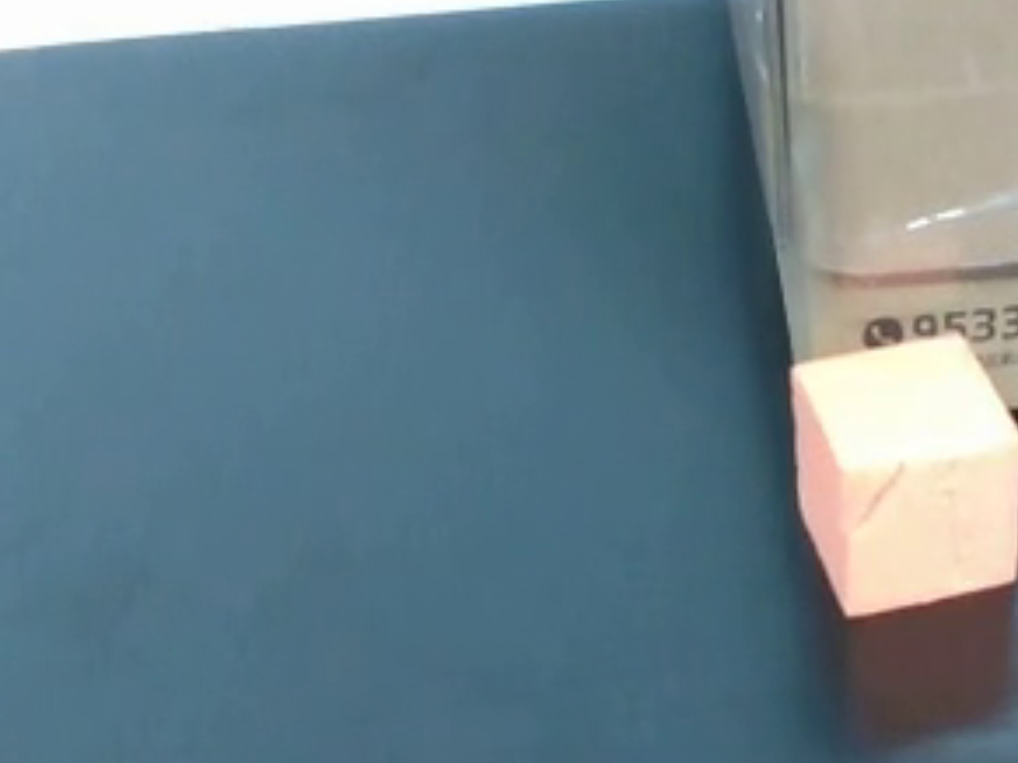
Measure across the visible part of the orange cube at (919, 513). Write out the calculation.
Physical size ≈ 5.0 cm
Edge pixels: (886, 349), (937, 603)
Size in pixels = √((937 - 886)² + (603 - 349)²) = 259 px
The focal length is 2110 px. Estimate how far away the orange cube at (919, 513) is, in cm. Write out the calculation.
Depth = focal length × physical size / size in pixels = 2110 × 5.0 / 259 = 40.7 cm
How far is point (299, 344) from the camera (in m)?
0.484
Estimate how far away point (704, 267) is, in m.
0.500
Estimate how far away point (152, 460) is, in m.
0.453
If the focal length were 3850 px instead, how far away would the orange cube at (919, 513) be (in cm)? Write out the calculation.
Depth = focal length × physical size / size in pixels = 3850 × 5.0 / 259 = 74.3 cm
